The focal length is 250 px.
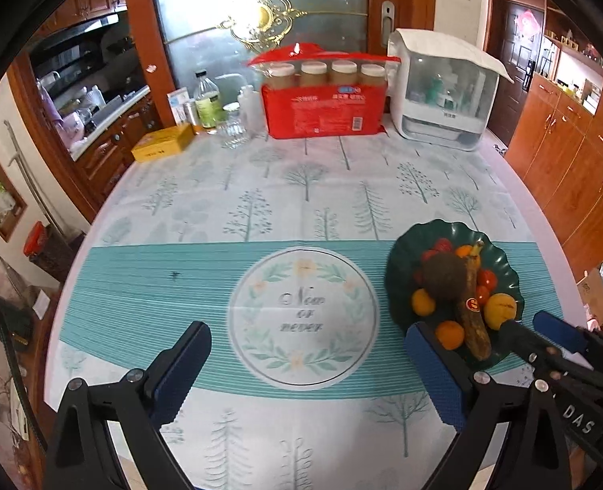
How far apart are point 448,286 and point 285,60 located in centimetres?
50.6

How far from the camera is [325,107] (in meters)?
0.493

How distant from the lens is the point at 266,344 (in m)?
0.288

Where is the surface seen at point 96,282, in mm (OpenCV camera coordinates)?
(-409, 69, 357)

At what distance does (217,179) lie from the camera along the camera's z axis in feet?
1.620

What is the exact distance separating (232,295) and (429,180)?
0.440 meters

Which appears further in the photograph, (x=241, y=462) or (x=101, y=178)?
(x=101, y=178)

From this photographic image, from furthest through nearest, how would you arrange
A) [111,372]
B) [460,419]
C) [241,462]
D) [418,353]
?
[111,372]
[241,462]
[418,353]
[460,419]

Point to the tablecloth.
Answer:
(307,194)

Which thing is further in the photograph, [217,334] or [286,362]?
[217,334]

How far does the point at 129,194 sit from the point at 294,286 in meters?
0.505

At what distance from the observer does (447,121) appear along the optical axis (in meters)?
0.463

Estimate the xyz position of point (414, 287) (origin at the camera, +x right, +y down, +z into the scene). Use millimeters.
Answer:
(156, 57, 308)

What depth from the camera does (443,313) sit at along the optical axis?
0.928ft

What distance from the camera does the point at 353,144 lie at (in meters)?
0.543

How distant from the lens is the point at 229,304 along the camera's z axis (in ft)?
1.061

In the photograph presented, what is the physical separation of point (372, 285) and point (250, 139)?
484 mm

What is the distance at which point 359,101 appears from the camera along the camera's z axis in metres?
0.480
